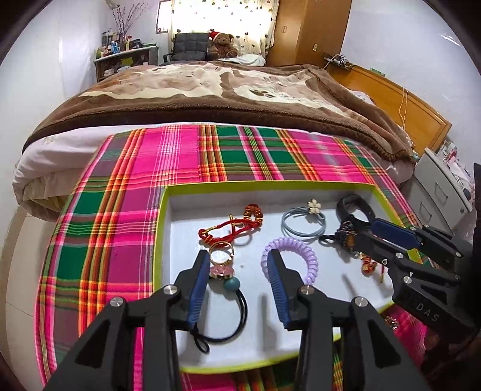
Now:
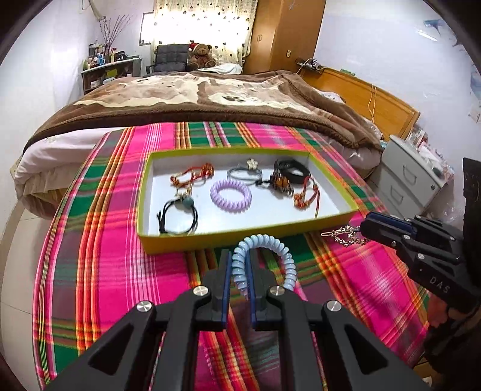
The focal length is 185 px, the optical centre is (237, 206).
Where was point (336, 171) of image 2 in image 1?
[393, 206]
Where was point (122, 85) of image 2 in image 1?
[136, 74]
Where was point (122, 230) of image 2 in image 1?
hidden
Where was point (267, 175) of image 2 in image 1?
[331, 223]
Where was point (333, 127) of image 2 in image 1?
[374, 137]
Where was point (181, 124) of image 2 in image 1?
[207, 127]
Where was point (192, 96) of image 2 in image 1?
[215, 88]
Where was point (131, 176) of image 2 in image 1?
[138, 217]
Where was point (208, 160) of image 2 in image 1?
[253, 199]
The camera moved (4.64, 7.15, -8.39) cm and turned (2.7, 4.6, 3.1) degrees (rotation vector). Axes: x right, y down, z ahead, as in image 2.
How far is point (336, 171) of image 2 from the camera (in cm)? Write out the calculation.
Match in image 1: (393, 206)
Lens distortion: too large to triangulate
Estimated depth ≈ 35.0 cm
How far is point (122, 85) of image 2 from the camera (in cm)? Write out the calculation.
Match in image 1: (136, 74)
Lens distortion: too large to triangulate
Estimated depth ≈ 89.4 cm
